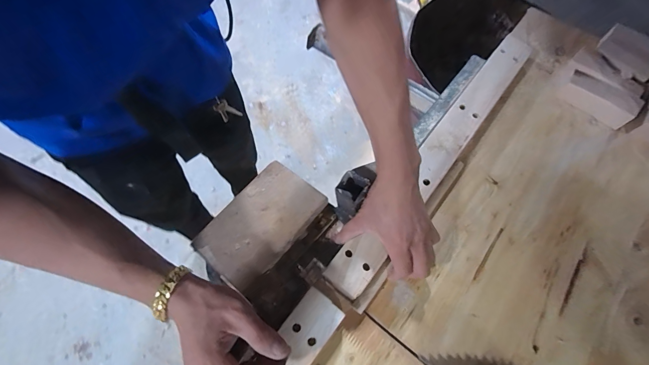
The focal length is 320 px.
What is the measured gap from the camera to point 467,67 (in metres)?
0.586

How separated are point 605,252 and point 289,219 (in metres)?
0.427

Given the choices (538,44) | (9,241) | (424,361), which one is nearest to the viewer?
(9,241)

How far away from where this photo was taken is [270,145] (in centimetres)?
131.7

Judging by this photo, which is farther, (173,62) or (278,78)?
(278,78)

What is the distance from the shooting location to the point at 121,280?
28.5 cm

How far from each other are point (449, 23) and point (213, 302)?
1.506 metres

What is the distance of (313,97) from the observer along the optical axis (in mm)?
1441

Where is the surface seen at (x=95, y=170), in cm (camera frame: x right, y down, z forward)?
(-34.1, -1.7, 47.2)

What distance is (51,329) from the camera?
1017 millimetres

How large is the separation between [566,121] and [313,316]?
50.6 cm

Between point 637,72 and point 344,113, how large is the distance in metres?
0.986

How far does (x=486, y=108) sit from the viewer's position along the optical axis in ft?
1.577

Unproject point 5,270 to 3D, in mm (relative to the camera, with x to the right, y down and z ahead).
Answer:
(-1063, 293, 1055)

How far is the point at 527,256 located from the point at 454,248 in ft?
0.329

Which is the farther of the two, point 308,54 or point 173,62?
point 308,54

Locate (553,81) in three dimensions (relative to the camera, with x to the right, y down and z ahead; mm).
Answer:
(392, -173, 543)

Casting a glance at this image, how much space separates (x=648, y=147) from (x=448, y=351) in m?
0.460

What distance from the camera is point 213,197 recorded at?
121.3 centimetres

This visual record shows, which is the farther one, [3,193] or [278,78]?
[278,78]

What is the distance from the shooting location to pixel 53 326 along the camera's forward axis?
1021mm

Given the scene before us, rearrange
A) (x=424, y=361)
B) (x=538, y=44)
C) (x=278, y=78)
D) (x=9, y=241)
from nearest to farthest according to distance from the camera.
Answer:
(x=9, y=241)
(x=424, y=361)
(x=538, y=44)
(x=278, y=78)

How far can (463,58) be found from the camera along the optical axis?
142.6 cm
